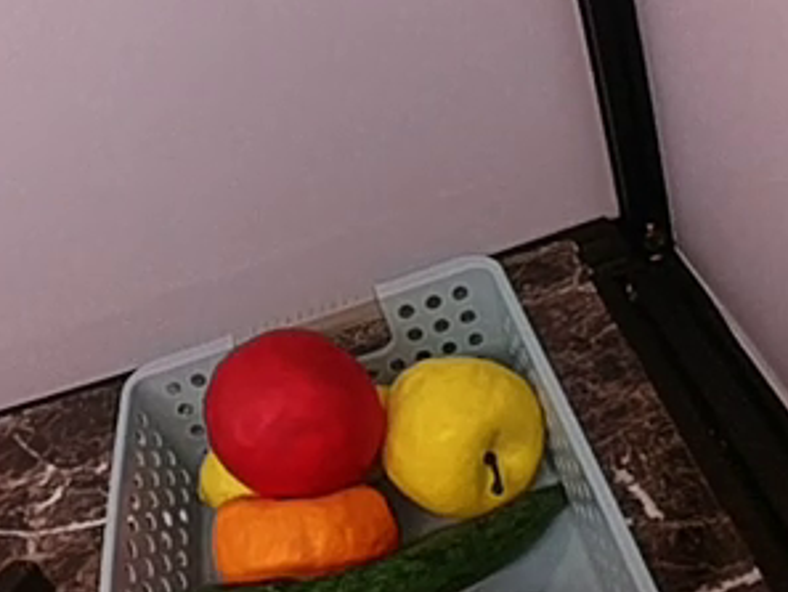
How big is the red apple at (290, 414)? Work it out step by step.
Actual size ~ 7.8 cm
Edges: (205, 414), (383, 414)
Size in pixels = 383 - 205 = 178 px
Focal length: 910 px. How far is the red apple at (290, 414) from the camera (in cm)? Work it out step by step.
Distance = focal length * actual size / size in pixels = 910 * 7.8 / 178 = 39.9 cm
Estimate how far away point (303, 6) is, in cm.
55.0
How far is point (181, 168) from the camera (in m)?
0.58
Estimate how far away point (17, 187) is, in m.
0.56
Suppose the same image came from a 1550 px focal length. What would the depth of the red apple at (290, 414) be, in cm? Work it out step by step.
Distance = focal length * actual size / size in pixels = 1550 * 7.8 / 178 = 67.9 cm
